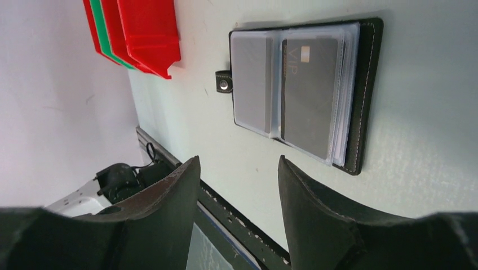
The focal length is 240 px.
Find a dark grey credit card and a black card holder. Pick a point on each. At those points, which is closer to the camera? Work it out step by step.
Dark grey credit card: at (309, 54), depth ≈ 17.2 cm
Black card holder: at (372, 23), depth ≈ 13.9 cm
Depths: 13.9 < 17.2
Answer: black card holder
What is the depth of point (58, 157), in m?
0.715
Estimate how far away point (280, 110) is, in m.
0.213
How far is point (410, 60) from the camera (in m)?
0.133
